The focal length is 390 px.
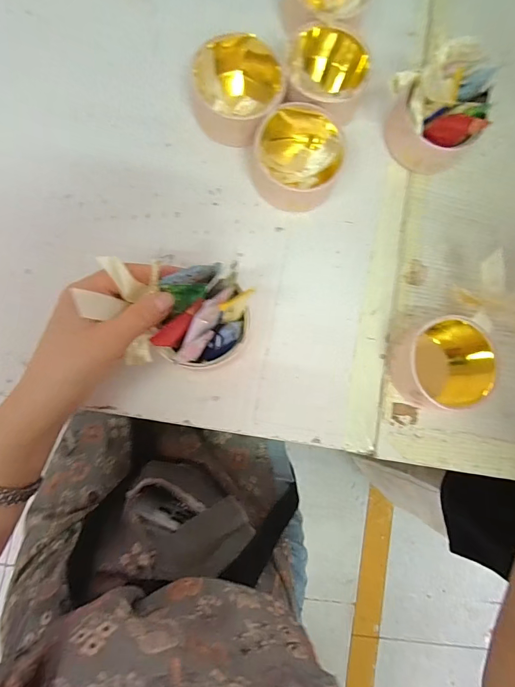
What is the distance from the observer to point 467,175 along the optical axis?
405mm

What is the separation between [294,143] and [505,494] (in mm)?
510

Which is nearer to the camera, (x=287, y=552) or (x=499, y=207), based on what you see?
(x=499, y=207)

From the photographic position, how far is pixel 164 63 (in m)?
0.381

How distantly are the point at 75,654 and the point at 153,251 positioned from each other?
29.1 centimetres

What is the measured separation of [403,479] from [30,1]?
2.956 ft

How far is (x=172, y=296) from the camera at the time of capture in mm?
289

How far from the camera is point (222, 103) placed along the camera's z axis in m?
0.367

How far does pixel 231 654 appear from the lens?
0.803ft

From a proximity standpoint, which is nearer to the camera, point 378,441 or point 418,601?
point 378,441

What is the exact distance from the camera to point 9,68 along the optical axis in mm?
360

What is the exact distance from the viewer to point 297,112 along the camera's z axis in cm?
36.5

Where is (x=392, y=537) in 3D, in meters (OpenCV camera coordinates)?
(0.392, 0.562, 1.119)

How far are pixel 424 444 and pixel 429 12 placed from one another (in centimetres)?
45.8

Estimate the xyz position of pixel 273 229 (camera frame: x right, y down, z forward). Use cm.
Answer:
(1.5, -11.0, 37.4)

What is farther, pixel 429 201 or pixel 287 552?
pixel 287 552

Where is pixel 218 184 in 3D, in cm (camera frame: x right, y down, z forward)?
(-3.7, -15.3, 37.2)

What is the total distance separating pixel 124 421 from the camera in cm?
54.3

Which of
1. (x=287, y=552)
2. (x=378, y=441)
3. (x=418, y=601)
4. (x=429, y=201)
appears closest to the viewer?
(x=378, y=441)

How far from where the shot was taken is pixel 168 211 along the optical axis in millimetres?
363

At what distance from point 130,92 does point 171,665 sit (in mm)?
457

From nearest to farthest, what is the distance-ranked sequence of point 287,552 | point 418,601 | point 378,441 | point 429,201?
point 378,441 < point 429,201 < point 287,552 < point 418,601

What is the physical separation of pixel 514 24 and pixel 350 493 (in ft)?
3.341
